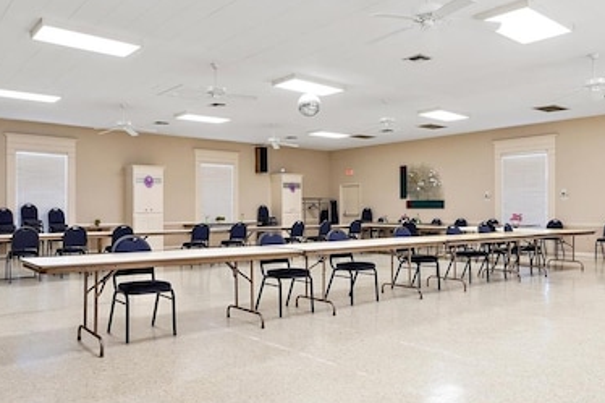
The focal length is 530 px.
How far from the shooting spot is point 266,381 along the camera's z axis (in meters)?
3.33

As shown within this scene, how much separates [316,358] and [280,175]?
36.3 feet

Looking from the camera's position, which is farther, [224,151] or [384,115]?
[224,151]

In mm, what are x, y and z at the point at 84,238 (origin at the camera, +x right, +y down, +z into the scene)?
(-3346, 568, 8031)

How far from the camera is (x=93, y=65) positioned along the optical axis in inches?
266

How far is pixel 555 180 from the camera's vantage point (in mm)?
11587

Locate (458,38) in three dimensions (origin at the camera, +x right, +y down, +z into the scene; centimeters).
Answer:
(170, -179, 581)

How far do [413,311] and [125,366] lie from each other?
3.02 meters

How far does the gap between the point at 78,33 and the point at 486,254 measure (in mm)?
5953

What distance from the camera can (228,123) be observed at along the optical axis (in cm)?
1142

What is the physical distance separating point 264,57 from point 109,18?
197cm

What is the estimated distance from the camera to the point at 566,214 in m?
11.4

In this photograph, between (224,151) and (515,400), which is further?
(224,151)

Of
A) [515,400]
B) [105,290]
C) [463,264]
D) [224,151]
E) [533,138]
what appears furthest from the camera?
[224,151]

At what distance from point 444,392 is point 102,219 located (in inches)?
415

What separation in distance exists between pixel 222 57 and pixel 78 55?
1738mm

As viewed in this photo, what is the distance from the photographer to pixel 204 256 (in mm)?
4942

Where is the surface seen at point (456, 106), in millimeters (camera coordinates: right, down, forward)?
(2782, -1732, 9644)

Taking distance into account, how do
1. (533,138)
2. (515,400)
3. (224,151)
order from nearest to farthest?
1. (515,400)
2. (533,138)
3. (224,151)

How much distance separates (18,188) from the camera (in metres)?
10.9

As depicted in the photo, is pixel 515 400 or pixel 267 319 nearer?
pixel 515 400

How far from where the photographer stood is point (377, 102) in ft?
30.5

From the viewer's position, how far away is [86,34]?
5345 millimetres
